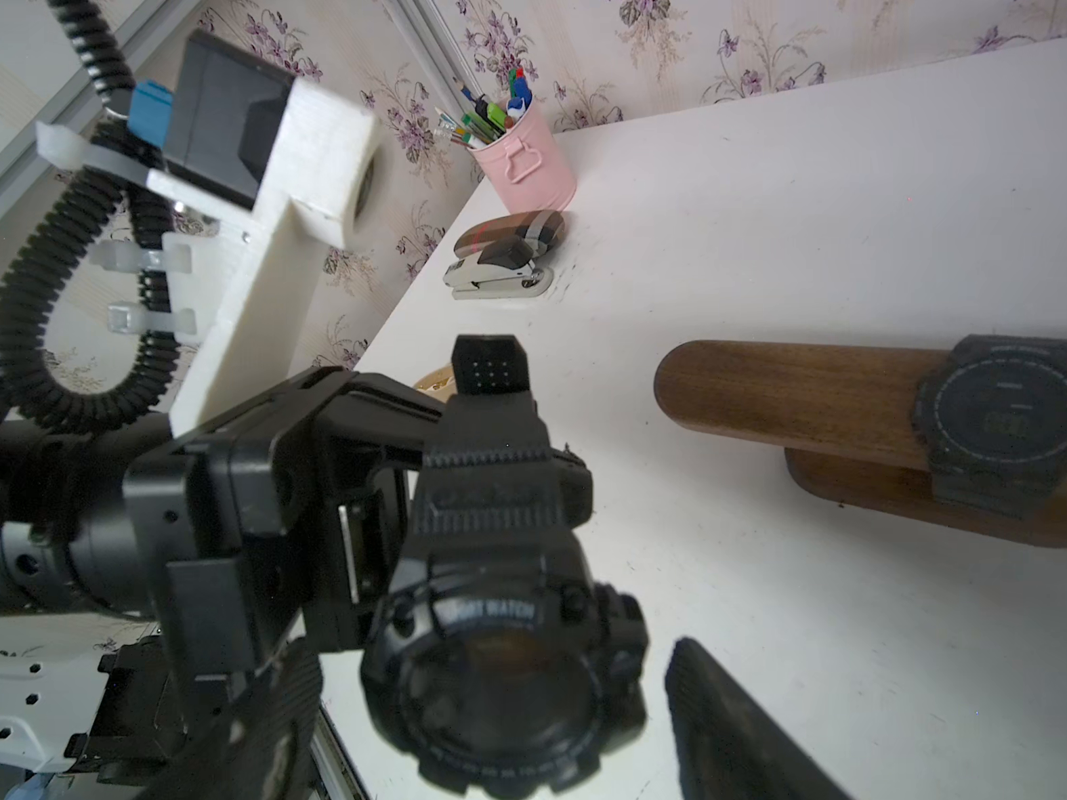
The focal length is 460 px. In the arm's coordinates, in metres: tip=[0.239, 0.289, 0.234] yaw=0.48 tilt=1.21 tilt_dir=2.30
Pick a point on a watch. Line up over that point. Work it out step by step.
Watch: pixel (1011, 416)
Spot straight below the gripper: (488, 663)
Gap right in the image ≈ 0.148 m
Gap up in the image ≈ 0.085 m
Image right, in the arm's axes = (cos(yaw), sin(yaw)) = (cos(0.48), sin(0.48)) = (0.887, 0.462)
Image up, in the arm's axes = (-sin(yaw), cos(yaw)) = (-0.462, 0.887)
Move = gap right × image right + gap up × image up = 0.148 × (0.887, 0.462) + 0.085 × (-0.462, 0.887) = (0.092, 0.144) m
Target = tip + move = (0.239, 0.289) + (0.092, 0.144) = (0.331, 0.433) m
Distance to move = √(0.092² + 0.144²) = 0.171 m
Lined up before moving (within 0.02 m)? 0.171 ≥ 0.02, so no
